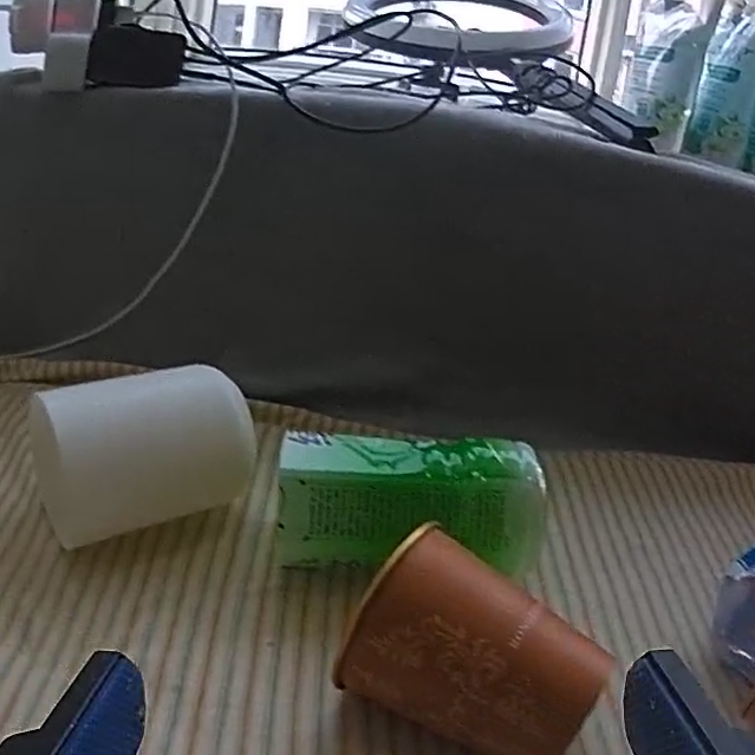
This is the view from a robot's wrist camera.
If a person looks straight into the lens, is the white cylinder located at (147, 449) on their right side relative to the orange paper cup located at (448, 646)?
yes
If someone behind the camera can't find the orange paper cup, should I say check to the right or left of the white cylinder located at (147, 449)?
right
